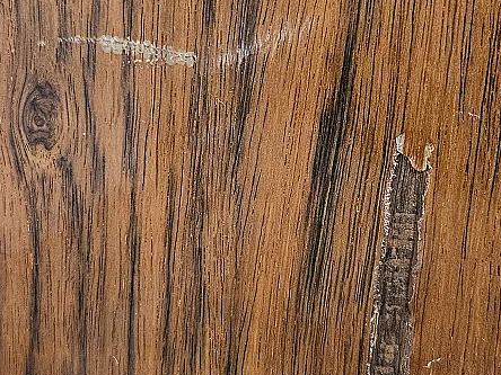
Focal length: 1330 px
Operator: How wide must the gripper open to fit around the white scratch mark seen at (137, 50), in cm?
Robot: 0.6 centimetres
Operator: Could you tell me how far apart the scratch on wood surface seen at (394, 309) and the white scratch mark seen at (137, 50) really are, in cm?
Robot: 10.5 centimetres
